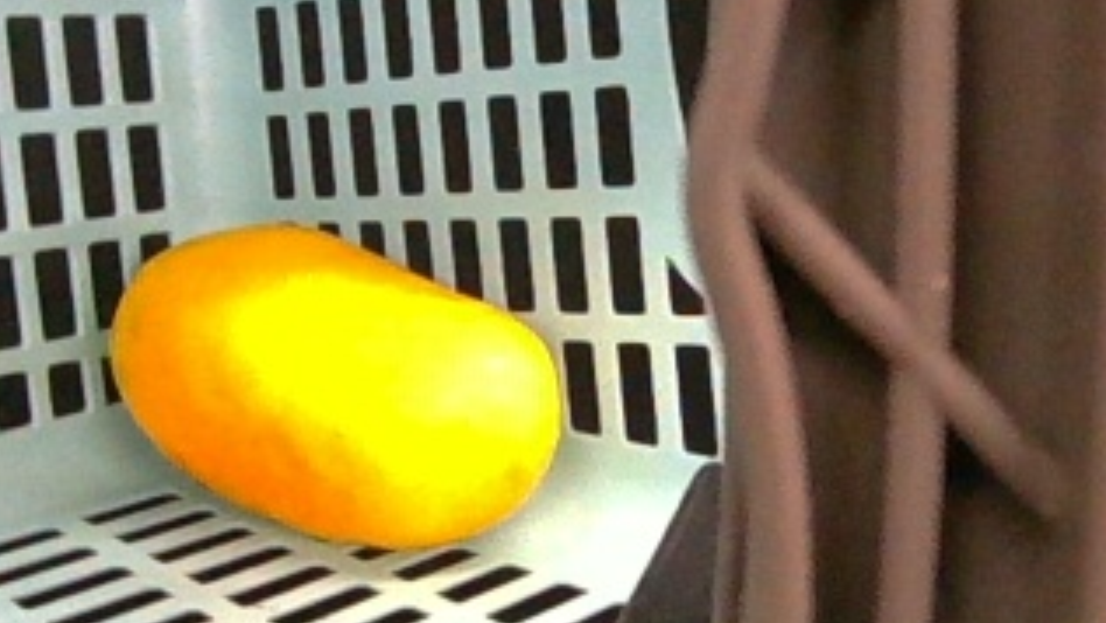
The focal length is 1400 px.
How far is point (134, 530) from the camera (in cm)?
30.0
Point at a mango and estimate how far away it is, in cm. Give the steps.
Location: (341, 390)
Edge pixels: (124, 301), (541, 483)
Size in the image = sqrt((541 - 124)**2 + (483 - 301)**2) = 455 px
Real size ~ 10.0 cm
Distance from the camera = focal length * real size / size in the image = 1400 * 10.0 / 455 = 30.8 cm
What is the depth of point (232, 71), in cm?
34.0
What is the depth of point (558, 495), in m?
0.30
